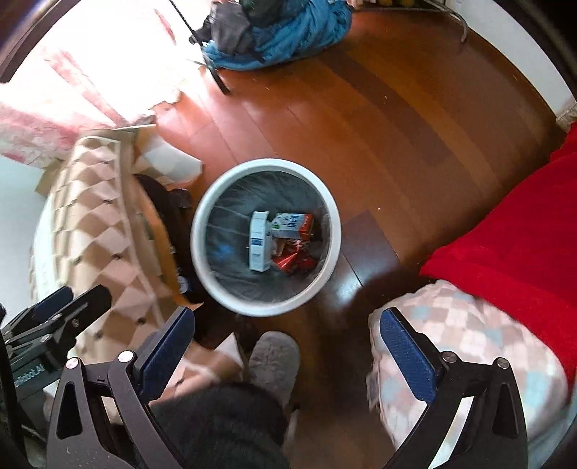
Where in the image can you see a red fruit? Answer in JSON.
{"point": null}

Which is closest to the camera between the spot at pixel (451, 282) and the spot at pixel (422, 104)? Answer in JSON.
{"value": "spot at pixel (451, 282)"}

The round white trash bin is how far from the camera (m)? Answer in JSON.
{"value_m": 0.315}

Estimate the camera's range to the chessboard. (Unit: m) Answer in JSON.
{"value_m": null}

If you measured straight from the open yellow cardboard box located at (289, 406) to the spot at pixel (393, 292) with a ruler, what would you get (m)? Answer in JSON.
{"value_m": null}

